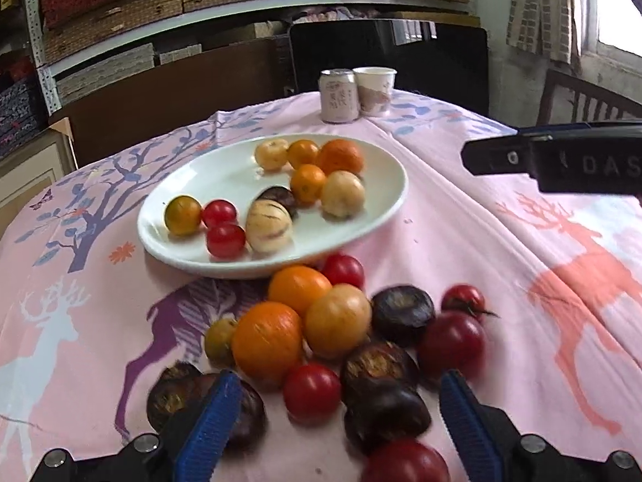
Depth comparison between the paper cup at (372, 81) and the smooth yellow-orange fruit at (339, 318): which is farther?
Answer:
The paper cup
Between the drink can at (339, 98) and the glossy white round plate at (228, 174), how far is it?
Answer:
25.2cm
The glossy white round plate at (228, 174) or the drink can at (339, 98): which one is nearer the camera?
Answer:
The glossy white round plate
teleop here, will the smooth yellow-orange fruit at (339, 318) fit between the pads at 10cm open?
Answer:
Yes
